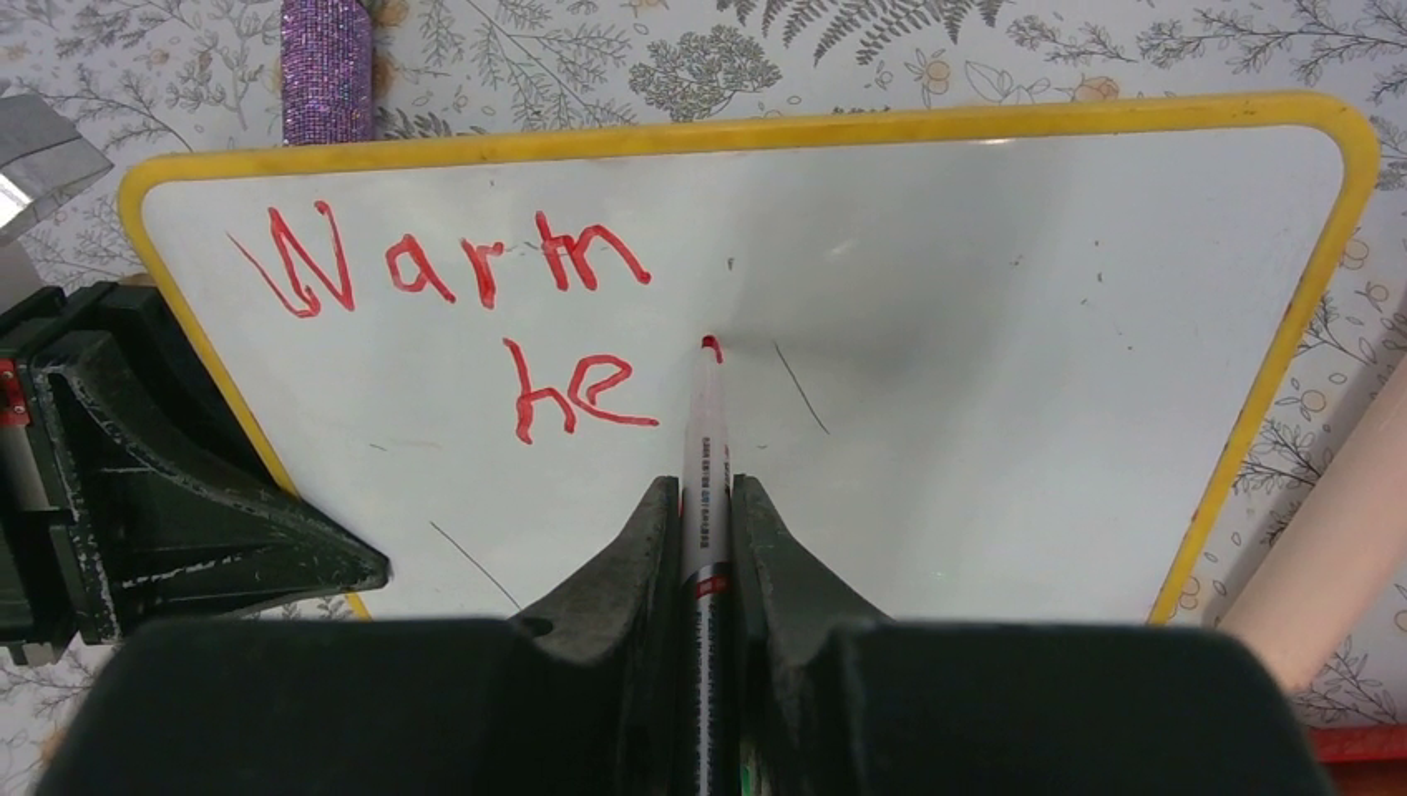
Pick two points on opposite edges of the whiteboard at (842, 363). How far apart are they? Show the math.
True span ≈ 29.5 cm
Edges: (207, 359), (1283, 367)
Span in pixels = √((1283 - 207)² + (367 - 359)²) = 1076 px
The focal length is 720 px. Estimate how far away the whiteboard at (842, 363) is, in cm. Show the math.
Distance = focal length · true span / span in pixels = 720 · 29.5 / 1076 = 19.7 cm
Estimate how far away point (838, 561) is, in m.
0.233
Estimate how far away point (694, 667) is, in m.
0.095
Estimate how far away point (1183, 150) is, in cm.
14.7
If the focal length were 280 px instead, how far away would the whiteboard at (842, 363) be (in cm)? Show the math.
Distance = focal length · true span / span in pixels = 280 · 29.5 / 1076 = 7.7 cm
